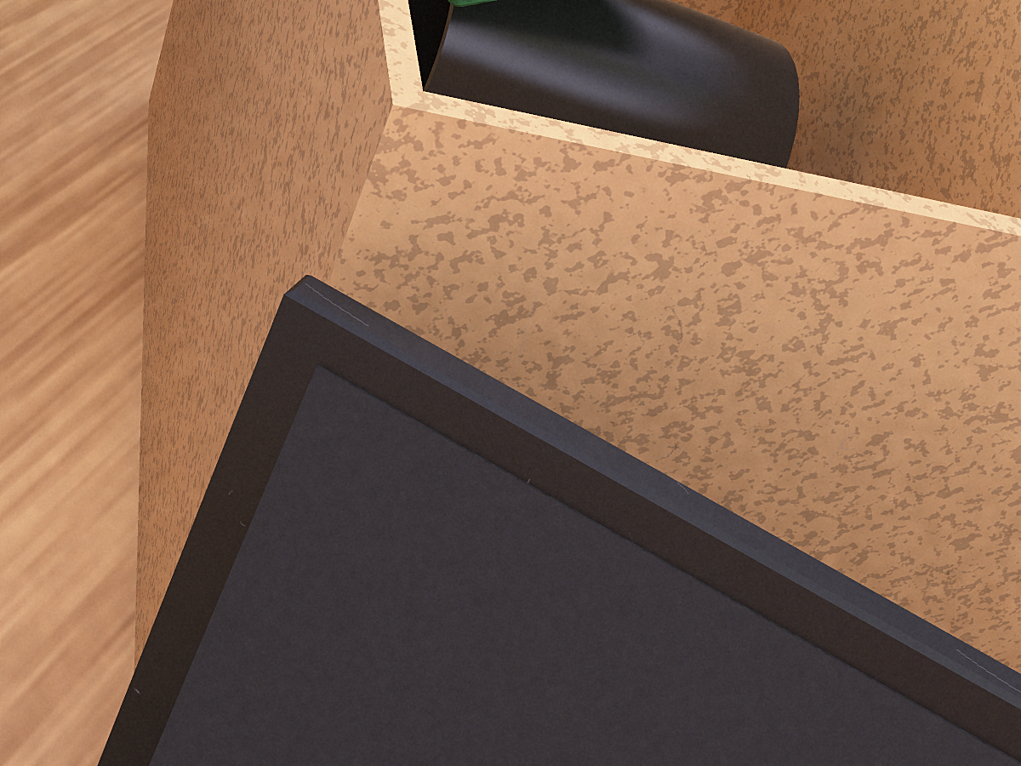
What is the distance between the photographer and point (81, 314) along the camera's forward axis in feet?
1.733

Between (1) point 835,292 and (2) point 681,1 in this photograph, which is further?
(2) point 681,1

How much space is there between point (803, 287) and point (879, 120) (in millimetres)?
218

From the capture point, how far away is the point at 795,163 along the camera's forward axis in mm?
556

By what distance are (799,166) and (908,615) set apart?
1.055 ft

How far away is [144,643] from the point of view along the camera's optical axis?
1.419 ft

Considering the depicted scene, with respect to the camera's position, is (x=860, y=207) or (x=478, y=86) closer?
(x=860, y=207)

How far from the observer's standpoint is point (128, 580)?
462mm

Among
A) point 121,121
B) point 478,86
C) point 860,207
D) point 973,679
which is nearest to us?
point 973,679

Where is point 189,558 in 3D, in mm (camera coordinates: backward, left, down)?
(-283, 54, 29)

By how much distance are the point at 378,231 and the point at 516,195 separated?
0.024 meters

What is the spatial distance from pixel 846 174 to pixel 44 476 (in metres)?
0.256

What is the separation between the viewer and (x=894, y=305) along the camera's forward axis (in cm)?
31.5

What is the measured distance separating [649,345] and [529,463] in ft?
0.220

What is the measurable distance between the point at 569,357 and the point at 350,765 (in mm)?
83

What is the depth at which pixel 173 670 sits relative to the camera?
0.969 ft

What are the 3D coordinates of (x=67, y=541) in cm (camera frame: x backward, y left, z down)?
(-46.4, 12.1, 4.3)

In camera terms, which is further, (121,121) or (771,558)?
(121,121)

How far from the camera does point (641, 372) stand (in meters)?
0.319

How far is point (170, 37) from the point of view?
0.581 m

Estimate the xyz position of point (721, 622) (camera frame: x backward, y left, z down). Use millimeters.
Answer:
(-255, -32, 36)

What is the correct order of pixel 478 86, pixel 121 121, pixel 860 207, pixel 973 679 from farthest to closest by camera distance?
pixel 121 121 → pixel 478 86 → pixel 860 207 → pixel 973 679

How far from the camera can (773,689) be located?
257mm
